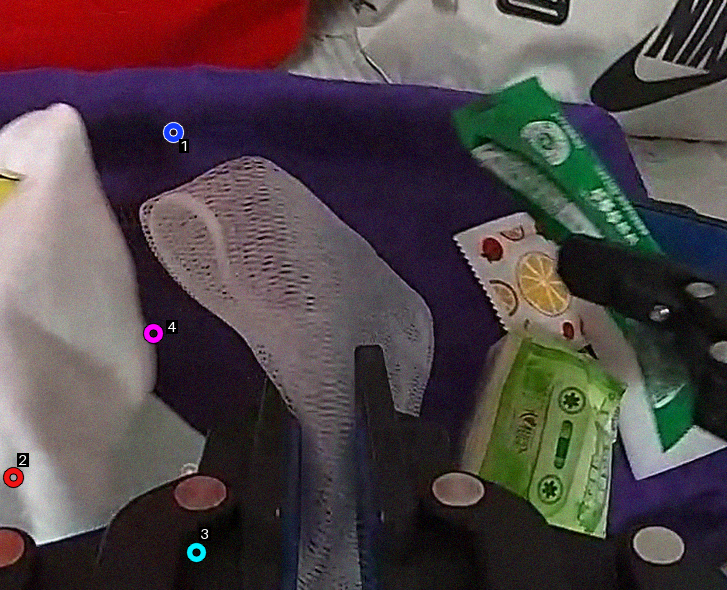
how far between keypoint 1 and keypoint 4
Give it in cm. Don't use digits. seven centimetres
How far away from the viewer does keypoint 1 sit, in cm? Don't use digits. twenty-two centimetres
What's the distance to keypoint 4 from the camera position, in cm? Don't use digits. twenty centimetres
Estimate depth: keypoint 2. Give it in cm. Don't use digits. eleven centimetres
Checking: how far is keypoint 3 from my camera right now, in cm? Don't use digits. eight centimetres
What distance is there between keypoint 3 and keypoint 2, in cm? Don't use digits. six centimetres
